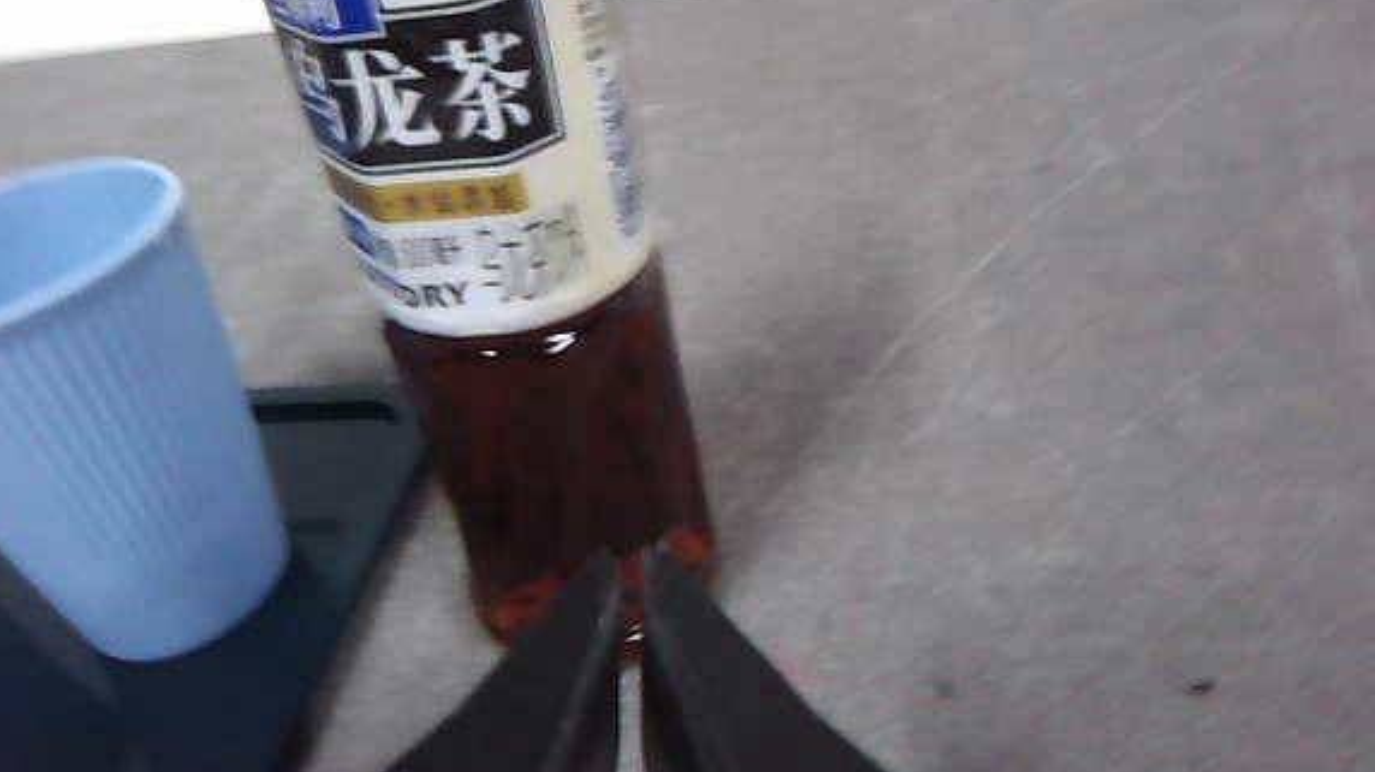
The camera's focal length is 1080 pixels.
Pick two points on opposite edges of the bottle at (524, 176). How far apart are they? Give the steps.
Physical size ≈ 5.7 cm
Edge pixels: (337, 211), (633, 157)
Apparent size = √((633 − 337)² + (211 − 157)²) = 301 px
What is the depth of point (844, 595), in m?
0.266
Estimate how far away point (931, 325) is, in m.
0.353
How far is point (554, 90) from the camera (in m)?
0.187
